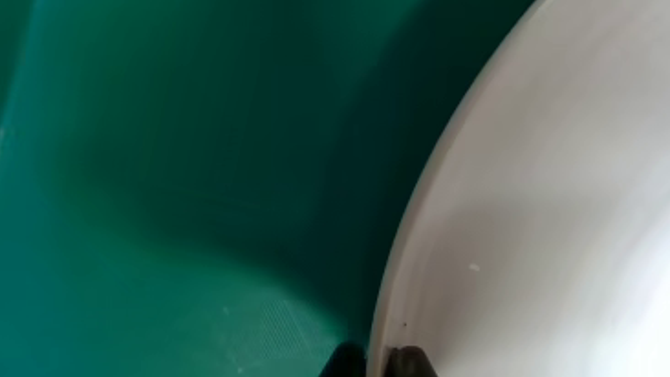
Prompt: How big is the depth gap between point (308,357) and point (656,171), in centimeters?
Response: That's about 2.0 cm.

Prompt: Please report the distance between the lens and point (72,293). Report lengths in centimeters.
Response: The depth is 9.9 cm.

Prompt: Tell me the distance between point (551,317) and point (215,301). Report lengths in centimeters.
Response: About 5.4 cm, straight-line.

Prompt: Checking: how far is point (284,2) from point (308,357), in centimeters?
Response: Roughly 5.8 cm.

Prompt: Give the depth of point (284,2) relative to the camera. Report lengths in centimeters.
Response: The camera is 8.1 cm from point (284,2).

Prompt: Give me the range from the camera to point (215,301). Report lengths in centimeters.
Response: About 9.9 cm from the camera.

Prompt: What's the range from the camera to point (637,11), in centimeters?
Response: It's 7.5 cm away.

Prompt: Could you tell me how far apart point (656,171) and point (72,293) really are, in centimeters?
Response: Best guess: 9.2 cm.

